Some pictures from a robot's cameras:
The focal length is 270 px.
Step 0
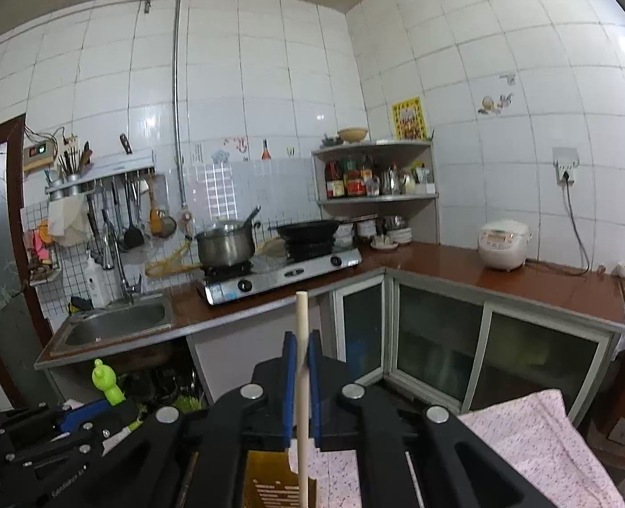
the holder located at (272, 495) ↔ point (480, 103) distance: 1.70 meters
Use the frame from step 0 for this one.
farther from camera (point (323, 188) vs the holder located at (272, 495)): point (323, 188)
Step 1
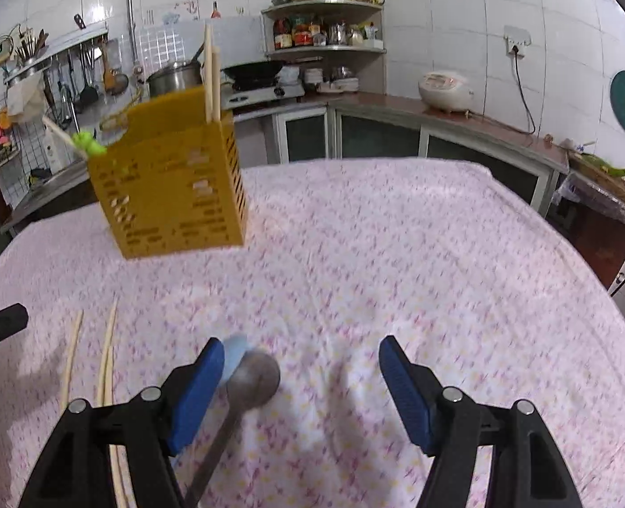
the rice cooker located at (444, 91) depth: 0.93 meters
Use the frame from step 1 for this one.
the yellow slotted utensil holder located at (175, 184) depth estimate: 0.23 meters
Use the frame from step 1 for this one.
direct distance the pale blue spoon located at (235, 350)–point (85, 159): 0.24 meters
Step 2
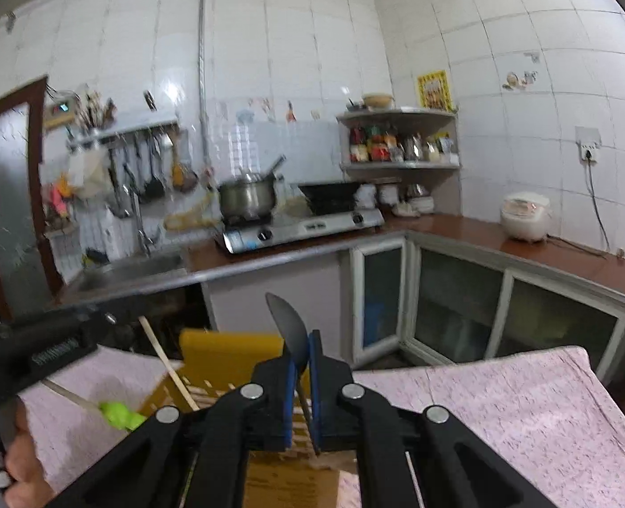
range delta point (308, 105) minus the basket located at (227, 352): 1.27 meters
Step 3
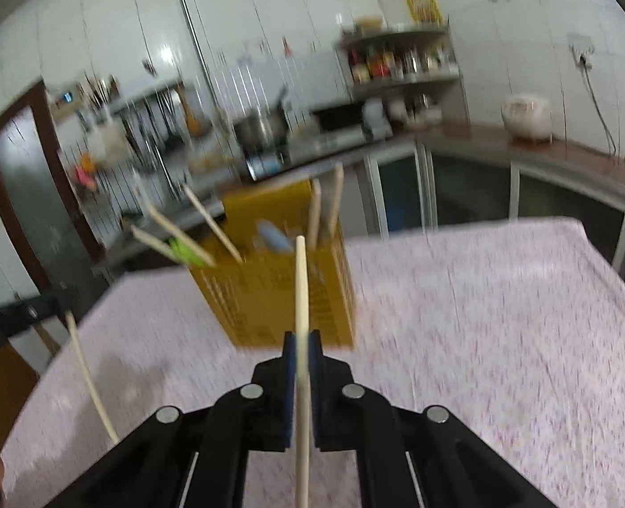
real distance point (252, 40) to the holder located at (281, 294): 1.58 meters
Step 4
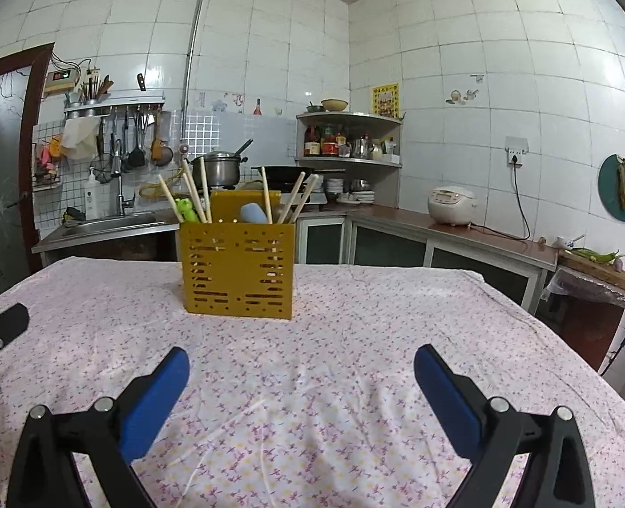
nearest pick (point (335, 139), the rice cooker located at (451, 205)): the rice cooker located at (451, 205)
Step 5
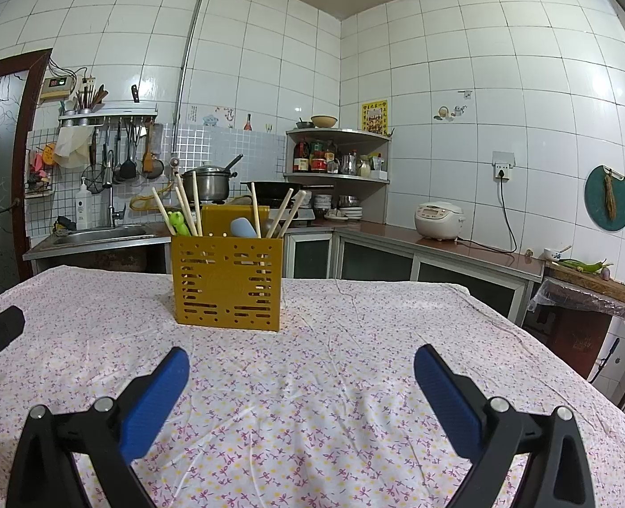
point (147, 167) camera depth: 1.23 meters
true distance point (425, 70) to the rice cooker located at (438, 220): 1.14 meters
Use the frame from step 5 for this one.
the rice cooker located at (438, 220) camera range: 1.26 meters
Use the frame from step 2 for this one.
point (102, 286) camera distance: 0.74 meters
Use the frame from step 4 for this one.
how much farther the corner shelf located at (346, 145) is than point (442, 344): 1.48 meters
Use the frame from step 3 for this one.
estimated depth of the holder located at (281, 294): 0.26 meters
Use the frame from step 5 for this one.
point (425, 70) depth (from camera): 1.48 meters
